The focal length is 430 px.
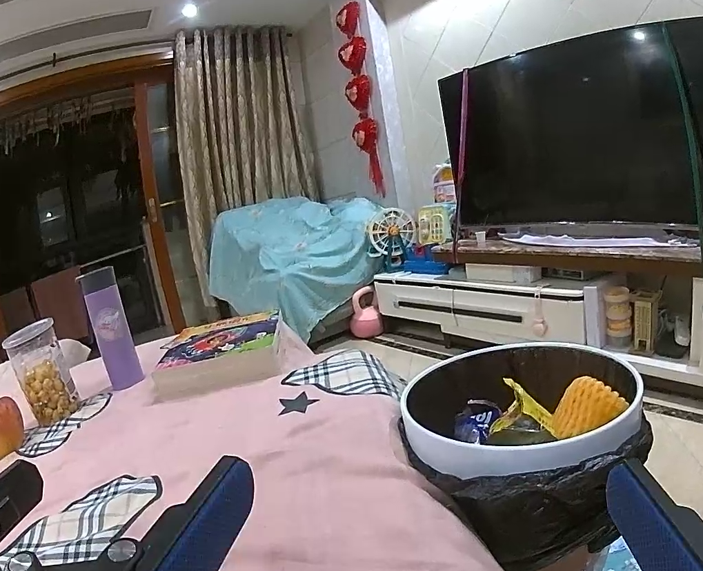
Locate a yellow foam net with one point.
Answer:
(588, 409)

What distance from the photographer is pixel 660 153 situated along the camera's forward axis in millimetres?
1011

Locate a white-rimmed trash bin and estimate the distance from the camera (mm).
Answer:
(439, 440), 263 mm

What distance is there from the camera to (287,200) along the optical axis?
2755mm

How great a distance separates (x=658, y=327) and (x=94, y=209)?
13.027 ft

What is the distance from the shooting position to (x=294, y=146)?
302.0cm

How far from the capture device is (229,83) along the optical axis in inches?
105.17

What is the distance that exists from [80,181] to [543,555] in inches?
154.42

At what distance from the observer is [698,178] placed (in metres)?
0.88

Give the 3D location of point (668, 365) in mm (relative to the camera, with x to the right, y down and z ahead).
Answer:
(931, 217, 989)

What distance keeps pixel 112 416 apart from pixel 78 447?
81mm

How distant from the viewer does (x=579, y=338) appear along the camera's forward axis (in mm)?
1262

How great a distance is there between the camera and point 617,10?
1.13m

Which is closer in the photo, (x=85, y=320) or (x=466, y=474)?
(x=466, y=474)

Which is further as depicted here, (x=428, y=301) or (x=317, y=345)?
(x=317, y=345)

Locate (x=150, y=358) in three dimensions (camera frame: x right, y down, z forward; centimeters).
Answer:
(-40.2, 13.0, 76.7)

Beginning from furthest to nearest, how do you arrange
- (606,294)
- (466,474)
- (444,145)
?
(444,145) → (606,294) → (466,474)

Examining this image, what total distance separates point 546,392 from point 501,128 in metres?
1.40

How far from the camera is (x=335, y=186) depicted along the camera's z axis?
2.95 meters
